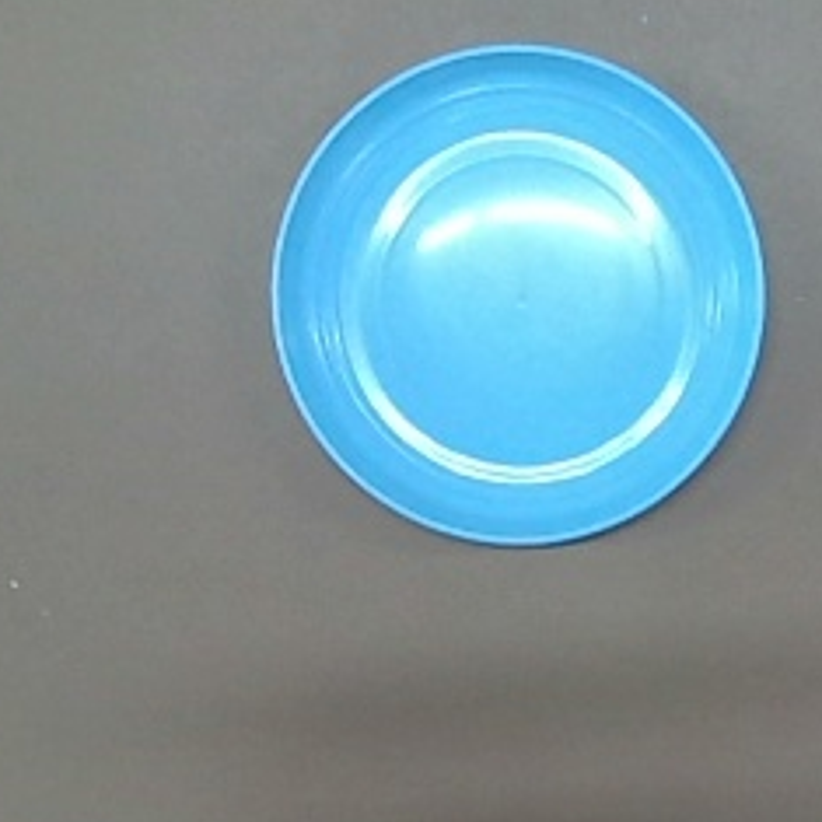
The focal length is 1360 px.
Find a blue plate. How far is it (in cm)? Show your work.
Position in the image: (519, 278)
Edges: (519, 47), (519, 543)
Span in pixels = 543 − 47 = 496 px
True span ≈ 19.9 cm
Distance from the camera = focal length × true span ÷ span in pixels = 1360 × 19.9 ÷ 496 = 54.6 cm
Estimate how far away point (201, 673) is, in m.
0.591
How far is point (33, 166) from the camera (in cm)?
56.2
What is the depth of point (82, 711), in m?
0.595
